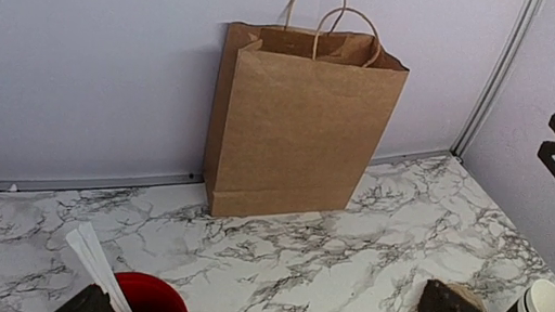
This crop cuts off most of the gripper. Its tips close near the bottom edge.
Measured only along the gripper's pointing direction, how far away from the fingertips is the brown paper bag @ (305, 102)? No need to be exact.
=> 39 centimeters
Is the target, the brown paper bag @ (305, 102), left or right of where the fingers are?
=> right
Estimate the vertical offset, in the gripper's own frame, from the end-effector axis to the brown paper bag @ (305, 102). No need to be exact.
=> down: 10 centimeters
